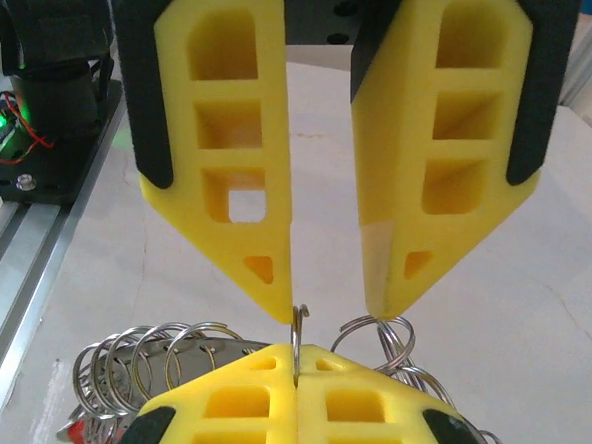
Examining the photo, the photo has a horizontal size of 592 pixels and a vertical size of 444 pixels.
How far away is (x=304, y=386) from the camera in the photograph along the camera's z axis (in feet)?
0.232

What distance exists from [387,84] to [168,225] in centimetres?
27.3

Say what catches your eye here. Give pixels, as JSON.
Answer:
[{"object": "thin silver split ring", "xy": [297, 324]}, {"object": "keyring", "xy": [174, 356]}]

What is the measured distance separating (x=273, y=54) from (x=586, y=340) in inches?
14.82

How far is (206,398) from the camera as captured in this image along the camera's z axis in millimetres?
67

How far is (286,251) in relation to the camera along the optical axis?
71 mm

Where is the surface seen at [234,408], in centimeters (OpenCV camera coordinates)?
(-1.1, 3.5, 7.3)

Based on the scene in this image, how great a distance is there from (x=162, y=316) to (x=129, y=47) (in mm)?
230

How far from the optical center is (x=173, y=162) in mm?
65

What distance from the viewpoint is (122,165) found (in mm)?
359

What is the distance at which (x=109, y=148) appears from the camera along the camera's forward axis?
37.3cm

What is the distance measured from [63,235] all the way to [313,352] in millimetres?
276

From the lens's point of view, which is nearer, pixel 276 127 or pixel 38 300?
pixel 276 127

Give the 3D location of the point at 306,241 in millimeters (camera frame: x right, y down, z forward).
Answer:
(9, 17, 338)

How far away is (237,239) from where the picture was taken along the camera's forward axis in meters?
0.070

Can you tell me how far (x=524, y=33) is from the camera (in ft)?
0.203

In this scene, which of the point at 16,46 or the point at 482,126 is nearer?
the point at 482,126
